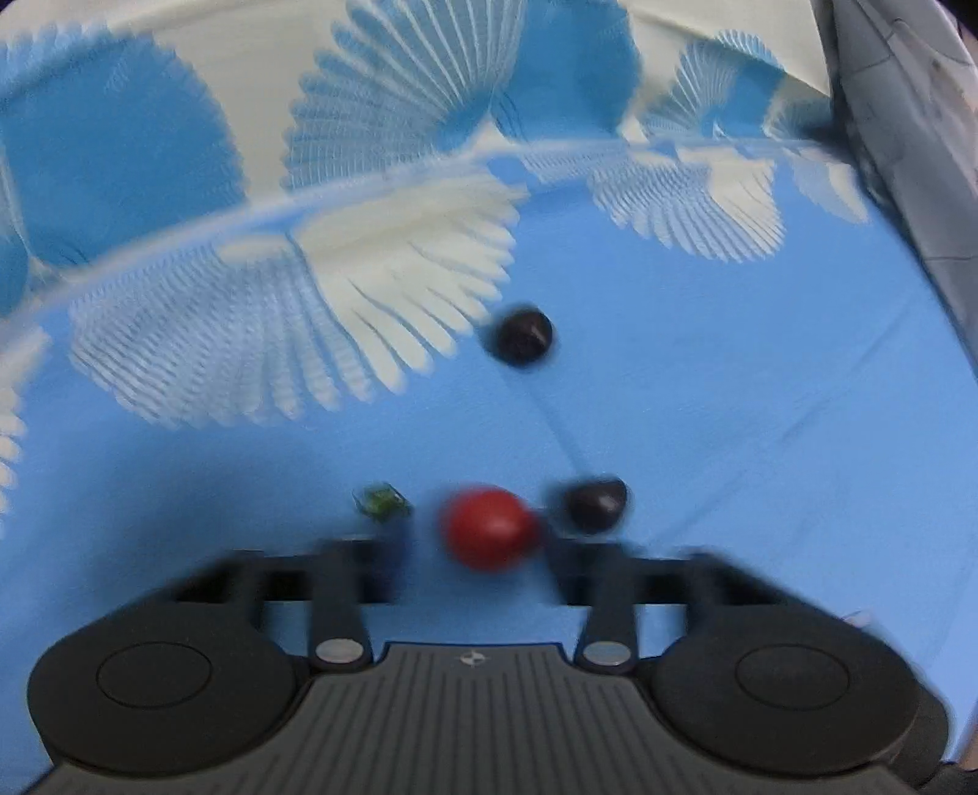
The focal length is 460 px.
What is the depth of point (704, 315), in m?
0.237
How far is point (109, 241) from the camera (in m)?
0.173
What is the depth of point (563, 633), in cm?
15.5
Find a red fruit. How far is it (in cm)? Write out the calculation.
Position in the image: (487, 528)
Endpoints: (459, 493), (515, 562)
Size in pixels = √((515 - 459)² + (562 - 493)²) = 89 px
Real size ≈ 2.9 cm
Depth = focal length · real size / size in pixels = 460 · 2.9 / 89 = 15.0 cm
